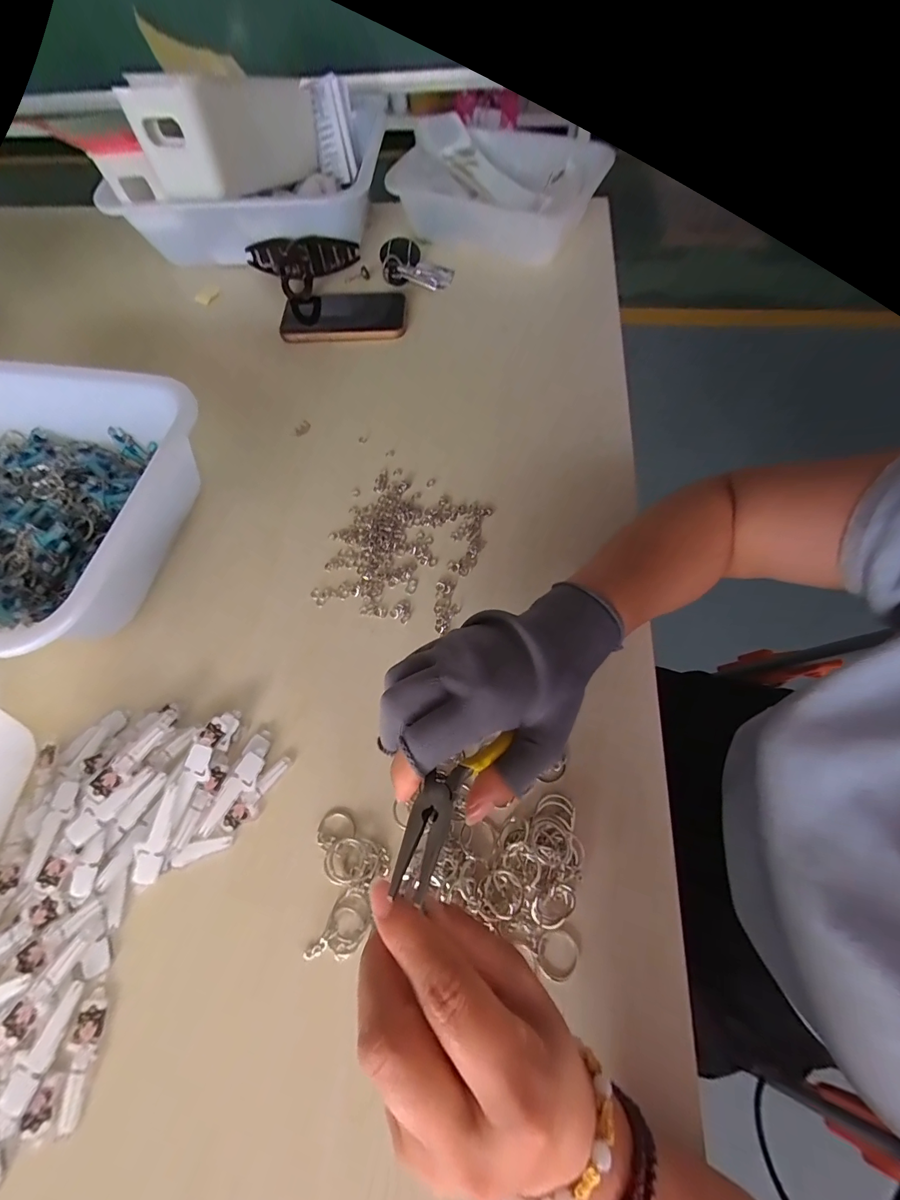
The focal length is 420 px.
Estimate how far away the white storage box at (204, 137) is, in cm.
49.7
